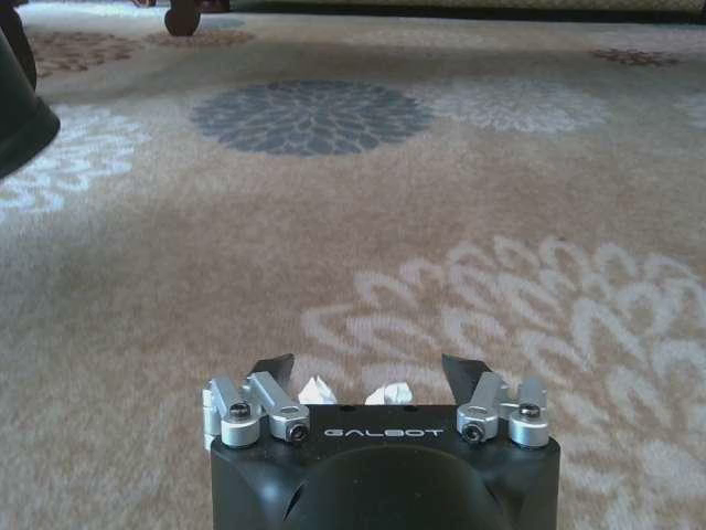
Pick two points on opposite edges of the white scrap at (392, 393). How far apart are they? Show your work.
Real span ≈ 2.2 cm
Endpoints: (372, 393), (412, 393)
Span in pixels = 412 - 372 = 40 px
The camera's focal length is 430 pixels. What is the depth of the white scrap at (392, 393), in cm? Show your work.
Depth = focal length * real span / span in pixels = 430 * 2.2 / 40 = 23.7 cm
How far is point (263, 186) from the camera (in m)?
0.48
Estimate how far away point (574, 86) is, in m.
0.82
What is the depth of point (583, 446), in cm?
23.1
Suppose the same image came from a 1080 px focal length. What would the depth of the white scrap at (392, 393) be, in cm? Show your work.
Depth = focal length * real span / span in pixels = 1080 * 2.2 / 40 = 59.4 cm
